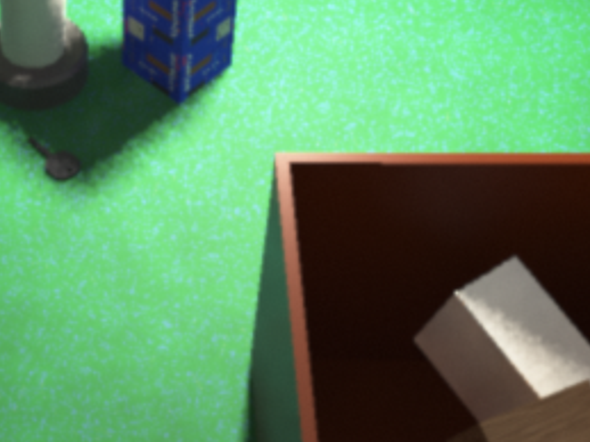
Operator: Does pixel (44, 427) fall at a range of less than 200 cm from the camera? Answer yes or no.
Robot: yes
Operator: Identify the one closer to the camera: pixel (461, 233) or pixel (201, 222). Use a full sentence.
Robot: Of pixel (461, 233) and pixel (201, 222), the camera is closer to pixel (461, 233).
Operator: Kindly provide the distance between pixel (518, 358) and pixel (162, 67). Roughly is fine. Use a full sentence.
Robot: The Euclidean distance from pixel (518, 358) to pixel (162, 67) measures 45 cm.
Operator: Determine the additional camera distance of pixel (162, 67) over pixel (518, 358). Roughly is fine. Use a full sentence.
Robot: The distance from the camera to pixel (162, 67) exceeds that to pixel (518, 358) by 32 cm.
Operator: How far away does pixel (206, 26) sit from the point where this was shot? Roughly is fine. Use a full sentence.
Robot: Pixel (206, 26) sits 132 cm from the camera.
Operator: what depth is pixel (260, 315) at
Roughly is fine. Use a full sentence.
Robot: Pixel (260, 315) has a depth from the camera of 114 cm.
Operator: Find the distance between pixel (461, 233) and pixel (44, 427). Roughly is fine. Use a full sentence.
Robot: Pixel (461, 233) and pixel (44, 427) are 32 cm apart.
